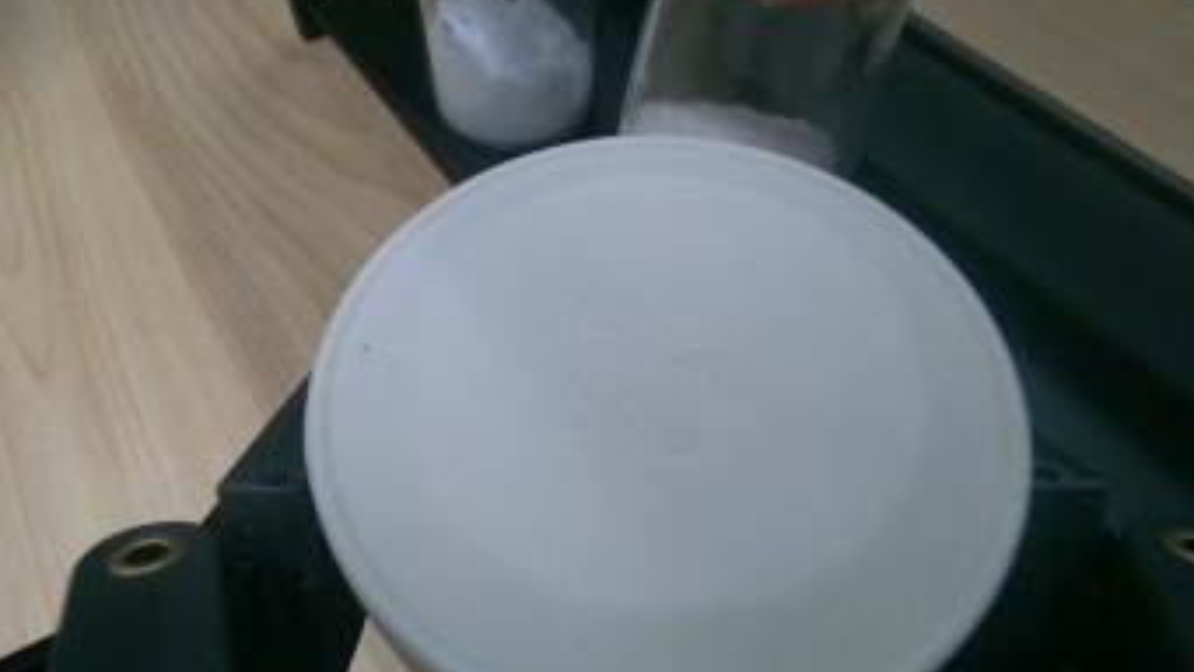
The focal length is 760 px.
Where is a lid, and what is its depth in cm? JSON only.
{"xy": [670, 432], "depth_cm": 7.0}
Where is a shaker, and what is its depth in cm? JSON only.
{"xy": [505, 29], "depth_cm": 22.2}
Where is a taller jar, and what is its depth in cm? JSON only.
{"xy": [775, 47], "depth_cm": 15.2}
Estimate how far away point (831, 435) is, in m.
0.069
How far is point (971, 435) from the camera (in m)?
0.068
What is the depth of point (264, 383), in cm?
22.3
